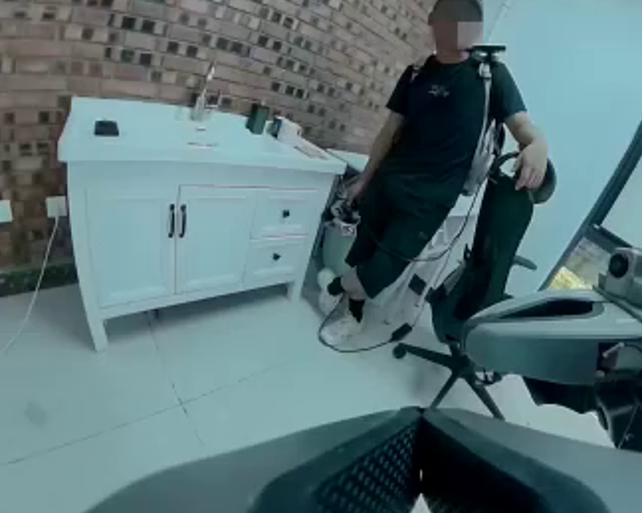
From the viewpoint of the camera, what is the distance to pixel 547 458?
0.152ft

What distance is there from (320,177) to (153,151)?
0.667m

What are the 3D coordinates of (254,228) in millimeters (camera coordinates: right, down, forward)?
(-276, -114, 1285)

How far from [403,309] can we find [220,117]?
1.385 metres

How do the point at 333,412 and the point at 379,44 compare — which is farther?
the point at 379,44

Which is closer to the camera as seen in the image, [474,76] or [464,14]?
[464,14]

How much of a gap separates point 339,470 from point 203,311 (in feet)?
5.050

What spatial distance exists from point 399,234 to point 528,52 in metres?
1.410

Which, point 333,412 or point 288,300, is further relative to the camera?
point 288,300

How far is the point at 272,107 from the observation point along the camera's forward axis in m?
1.501

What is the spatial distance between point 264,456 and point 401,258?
109.8 cm

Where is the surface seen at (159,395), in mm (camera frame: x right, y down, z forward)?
(-627, 498, 1071)

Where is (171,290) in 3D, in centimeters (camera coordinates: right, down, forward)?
(-59.8, 12.8, 120.8)

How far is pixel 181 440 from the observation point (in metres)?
0.951

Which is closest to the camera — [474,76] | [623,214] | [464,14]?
[464,14]

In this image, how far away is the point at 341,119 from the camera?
5.771 ft

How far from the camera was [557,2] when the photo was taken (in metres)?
1.049

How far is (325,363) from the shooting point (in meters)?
1.377

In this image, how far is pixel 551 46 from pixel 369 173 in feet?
4.310

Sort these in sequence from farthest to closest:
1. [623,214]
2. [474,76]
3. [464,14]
[623,214]
[474,76]
[464,14]

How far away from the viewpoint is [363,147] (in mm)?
1979

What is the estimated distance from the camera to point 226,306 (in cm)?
154.3

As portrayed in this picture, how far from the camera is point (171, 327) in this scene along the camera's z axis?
134.3 cm
